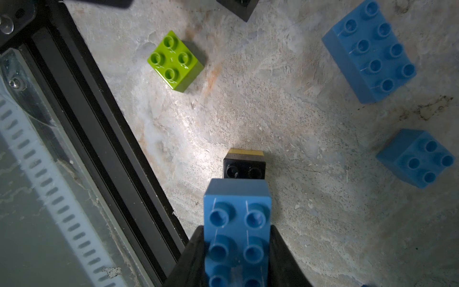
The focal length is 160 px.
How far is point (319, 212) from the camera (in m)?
0.159
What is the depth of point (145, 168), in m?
0.168
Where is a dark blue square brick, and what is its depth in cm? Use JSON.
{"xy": [415, 157], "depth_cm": 12.4}
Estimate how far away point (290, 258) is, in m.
0.070
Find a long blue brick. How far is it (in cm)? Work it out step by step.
Location: (367, 51)
Edges: (346, 16), (392, 91)
Size in pixels = sqrt((392 - 346)^2 + (91 - 16)^2) = 88 px
Physical size: about 6.1 cm
Depth = focal length * physical size / size in pixels = 160 * 6.1 / 88 = 11.1 cm
